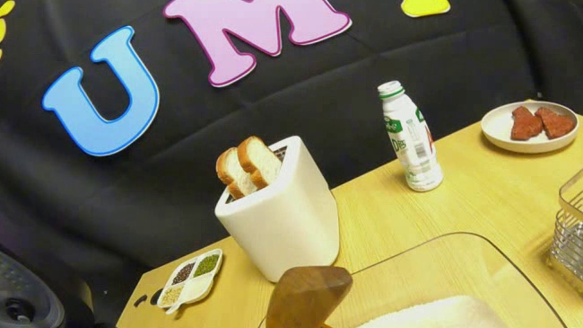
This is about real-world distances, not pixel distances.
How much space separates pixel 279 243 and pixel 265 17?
533 mm

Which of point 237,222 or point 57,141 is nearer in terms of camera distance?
point 237,222

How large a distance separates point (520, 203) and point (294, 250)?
321 millimetres

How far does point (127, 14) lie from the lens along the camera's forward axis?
1.705ft

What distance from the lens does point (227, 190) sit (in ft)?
1.31

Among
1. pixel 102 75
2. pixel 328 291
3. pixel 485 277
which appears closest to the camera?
pixel 328 291

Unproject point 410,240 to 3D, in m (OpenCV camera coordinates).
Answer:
(0.161, 0.112, 0.348)

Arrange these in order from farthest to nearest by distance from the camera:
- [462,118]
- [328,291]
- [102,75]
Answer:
[462,118]
[102,75]
[328,291]

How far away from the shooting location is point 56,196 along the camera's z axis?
1.811 feet

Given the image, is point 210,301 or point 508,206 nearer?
point 508,206

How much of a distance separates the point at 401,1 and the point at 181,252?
914 millimetres

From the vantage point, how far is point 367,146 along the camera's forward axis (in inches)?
25.80

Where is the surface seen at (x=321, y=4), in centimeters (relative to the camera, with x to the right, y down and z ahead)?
(6.5, -41.9, 55.6)

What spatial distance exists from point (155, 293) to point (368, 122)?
655mm

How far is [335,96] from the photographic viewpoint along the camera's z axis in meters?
0.62

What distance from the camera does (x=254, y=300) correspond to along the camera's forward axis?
0.38 meters

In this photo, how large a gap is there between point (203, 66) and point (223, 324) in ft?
1.87

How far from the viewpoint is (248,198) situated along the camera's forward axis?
1.128 ft

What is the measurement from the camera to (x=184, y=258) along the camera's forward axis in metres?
0.64

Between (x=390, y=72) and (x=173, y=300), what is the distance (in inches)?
28.01

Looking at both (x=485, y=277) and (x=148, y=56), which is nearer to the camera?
(x=485, y=277)

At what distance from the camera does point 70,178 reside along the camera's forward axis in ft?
1.88

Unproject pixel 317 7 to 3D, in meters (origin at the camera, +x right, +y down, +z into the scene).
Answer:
(0.055, -0.407, 0.558)
